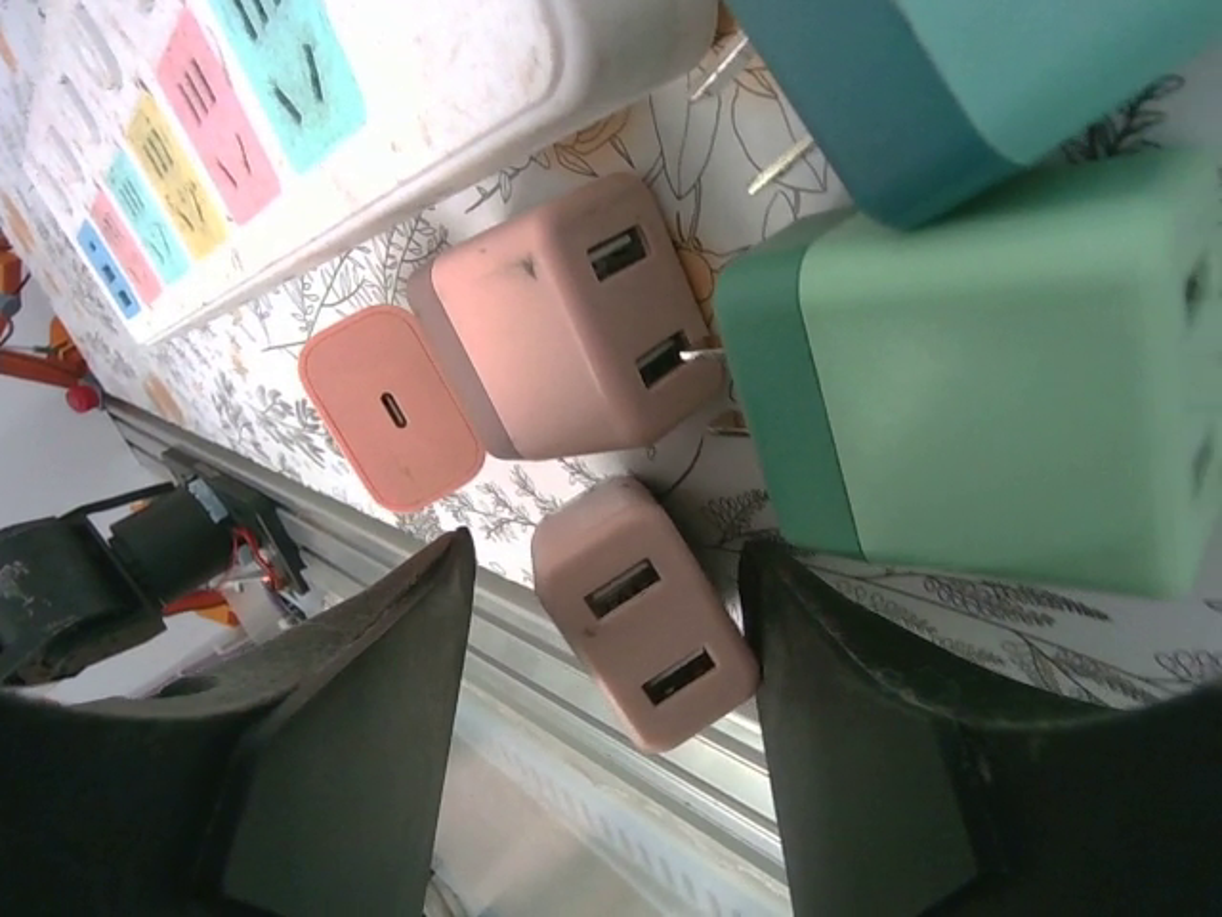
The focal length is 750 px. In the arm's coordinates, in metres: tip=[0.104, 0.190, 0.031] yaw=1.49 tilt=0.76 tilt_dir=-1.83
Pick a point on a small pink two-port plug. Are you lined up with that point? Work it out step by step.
Small pink two-port plug: at (646, 616)
Spot straight below the gripper: (670, 500)
Gap right in the image ≈ 0.019 m, after correcting for the viewing angle (in raw pixels, the point is left of the landing spot)
Gap up in the image ≈ 0.007 m, after correcting for the viewing angle (in raw pixels, the point is below the landing spot)
Image right, in the arm's axes = (cos(yaw), sin(yaw)) = (cos(1.49), sin(1.49)) = (0.081, 0.997)
Image up, in the arm's axes = (-sin(yaw), cos(yaw)) = (-0.997, 0.081)
Move = gap right * image right + gap up * image up = 0.019 * (0.081, 0.997) + 0.007 * (-0.997, 0.081) = (-0.005, 0.020) m
Goal = tip + move = (0.104, 0.190) + (-0.005, 0.020) = (0.099, 0.210) m
Distance to move = sqrt((-0.005)^2 + 0.020^2) = 0.021 m
Lined up (within 0.02 m)? 0.021 >= 0.02, so no
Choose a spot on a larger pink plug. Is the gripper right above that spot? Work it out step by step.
Larger pink plug: at (566, 318)
Spot straight below the gripper: (670, 500)
Gap right in the image ≈ -0.002 m
Gap up in the image ≈ 0.055 m
Image right, in the arm's axes = (cos(yaw), sin(yaw)) = (cos(1.49), sin(1.49)) = (0.081, 0.997)
Image up, in the arm's axes = (-sin(yaw), cos(yaw)) = (-0.997, 0.081)
Move = gap right * image right + gap up * image up = -0.002 * (0.081, 0.997) + 0.055 * (-0.997, 0.081) = (-0.055, 0.002) m
Goal = tip + move = (0.104, 0.190) + (-0.055, 0.002) = (0.049, 0.192) m
Distance to move = sqrt((-0.055)^2 + 0.002^2) = 0.055 m
Lined up (within 0.02 m)? 0.055 >= 0.02, so no
